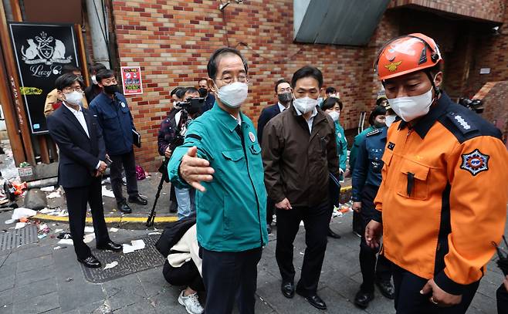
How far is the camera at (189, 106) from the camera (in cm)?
372.5
